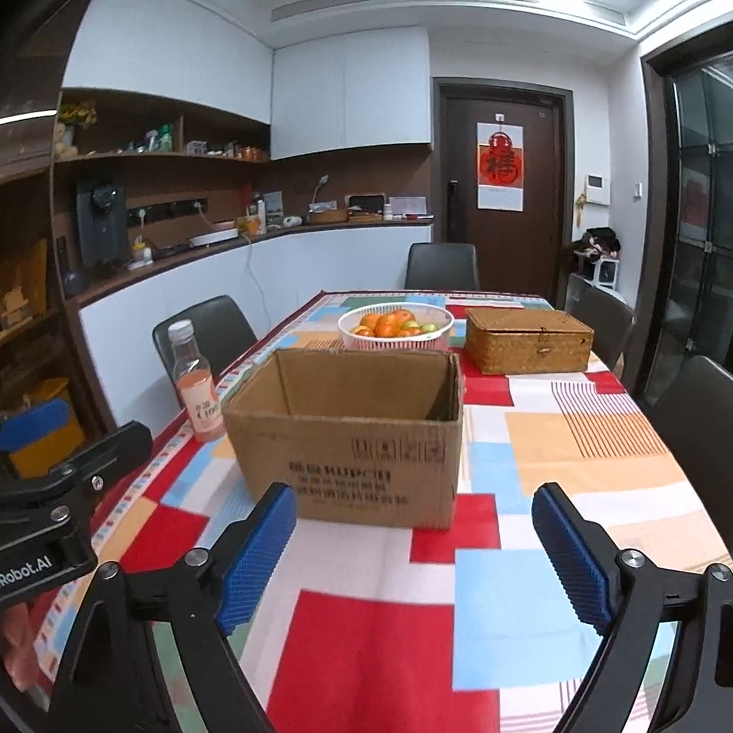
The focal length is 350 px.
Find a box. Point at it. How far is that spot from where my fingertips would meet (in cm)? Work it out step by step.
Where the fingertips would meet: at (417, 484), depth ≈ 12.9 cm
Box: at (363, 431), depth ≈ 29.2 cm
Ahead = object depth - fingertip depth = 29.2 - 12.9 = 16.3 cm
Right of the fingertips ≈ -4.4 cm
Down from the fingertips ≈ 0.0 cm
Distance = √(ahead² + right² + down²) = √(16.3² + (-4.4)² + 0.0²) = 16.9 cm
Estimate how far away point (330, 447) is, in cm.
30.6
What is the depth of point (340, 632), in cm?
25.3
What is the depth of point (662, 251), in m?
1.476
